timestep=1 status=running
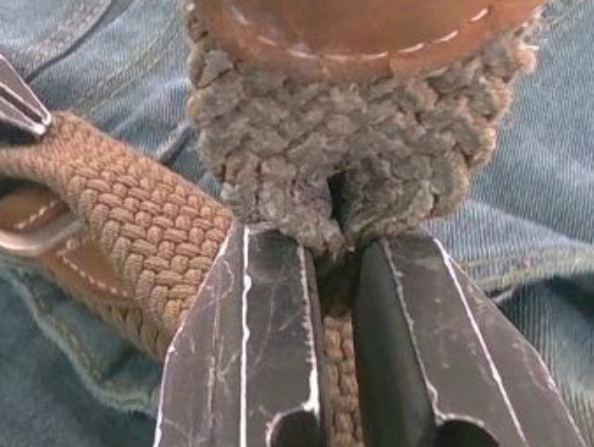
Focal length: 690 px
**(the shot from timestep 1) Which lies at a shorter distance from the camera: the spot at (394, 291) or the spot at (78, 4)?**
The spot at (394, 291).

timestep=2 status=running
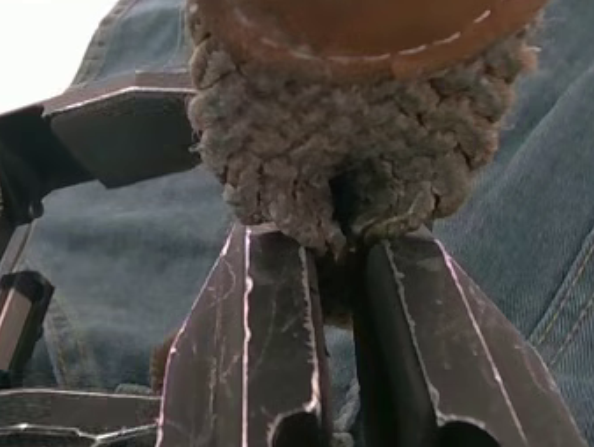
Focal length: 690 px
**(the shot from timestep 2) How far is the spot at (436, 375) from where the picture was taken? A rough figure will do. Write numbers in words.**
Six centimetres.

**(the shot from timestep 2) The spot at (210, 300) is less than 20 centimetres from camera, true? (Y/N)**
Y.

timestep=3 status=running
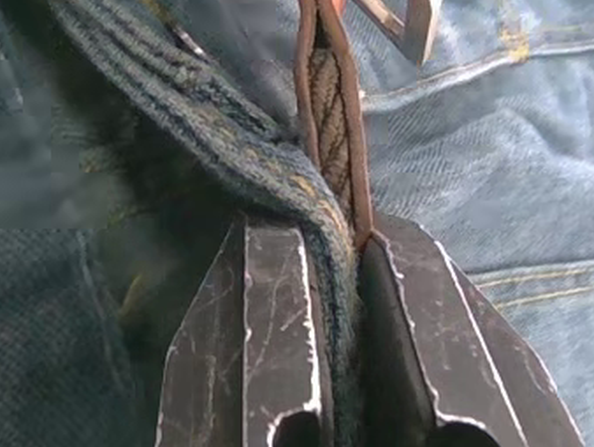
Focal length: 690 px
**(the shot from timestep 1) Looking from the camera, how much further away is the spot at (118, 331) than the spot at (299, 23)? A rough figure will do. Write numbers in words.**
Nine centimetres.

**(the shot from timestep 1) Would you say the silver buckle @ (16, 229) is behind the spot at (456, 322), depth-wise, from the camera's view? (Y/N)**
Y.

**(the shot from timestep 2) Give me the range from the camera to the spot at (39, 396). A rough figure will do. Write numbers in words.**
Eleven centimetres.

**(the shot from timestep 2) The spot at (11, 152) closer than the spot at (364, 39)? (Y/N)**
N.

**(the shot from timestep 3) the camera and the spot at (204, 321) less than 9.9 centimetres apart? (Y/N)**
Y.

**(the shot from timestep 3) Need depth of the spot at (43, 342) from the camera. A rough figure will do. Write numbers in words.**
Ten centimetres.

